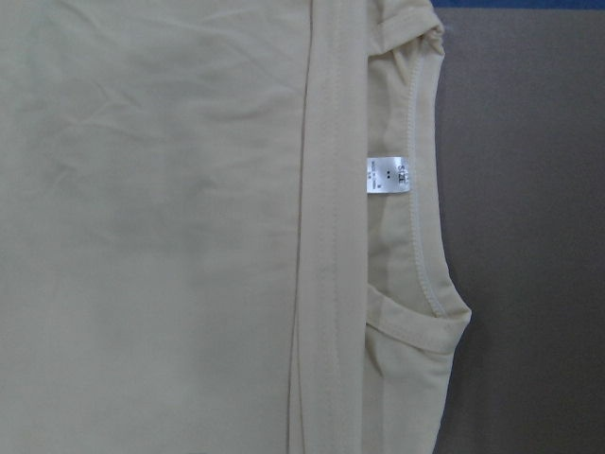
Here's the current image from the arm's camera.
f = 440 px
Q: What's the actual width across the small white label at [388, 172] in mm? Roughly is fine.
A: 23 mm
